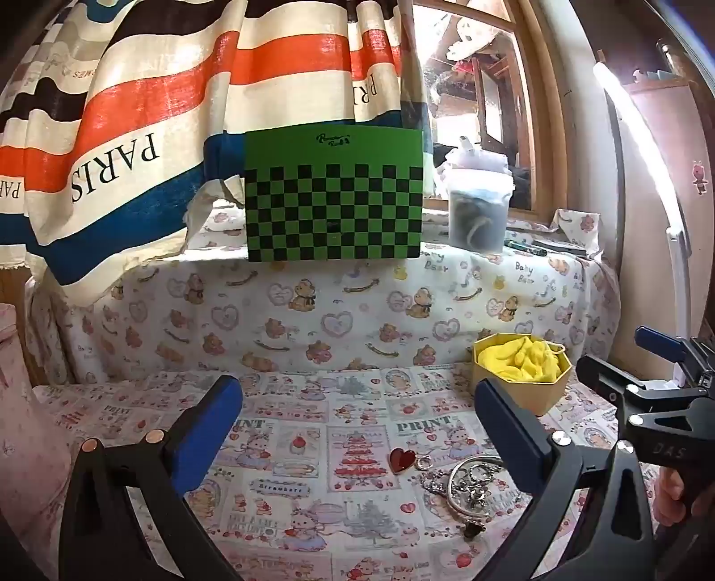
The camera is separated from the surface at (565,399) by 22.7 cm.
Weighing the surface at (230,207) against the surface at (326,247) for camera distance, the nearer is the surface at (326,247).
The difference in camera distance, the surface at (160,250) minus the surface at (253,410), is 4.0 cm.
The surface at (374,481) sits 17.4 cm from the camera.
The image puts the surface at (304,324) at a depth of 30.4 cm.
